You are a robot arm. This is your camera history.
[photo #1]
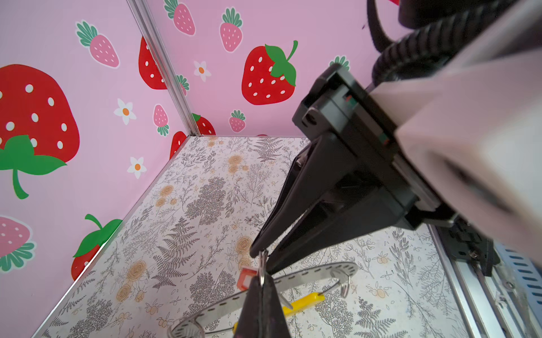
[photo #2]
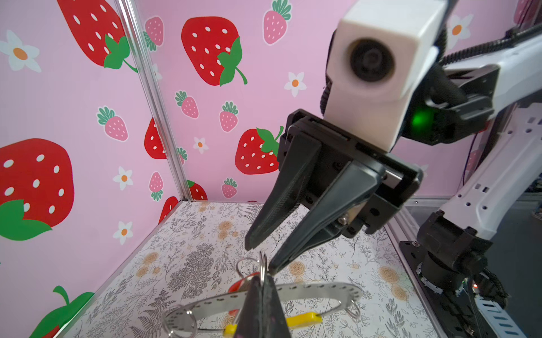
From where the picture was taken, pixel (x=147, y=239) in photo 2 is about 61.2cm away.
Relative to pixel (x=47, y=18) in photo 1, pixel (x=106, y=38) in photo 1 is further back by 10.1cm.
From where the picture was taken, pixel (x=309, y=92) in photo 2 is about 56.2cm away.
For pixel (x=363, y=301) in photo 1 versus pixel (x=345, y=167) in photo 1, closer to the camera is pixel (x=345, y=167) in photo 1.
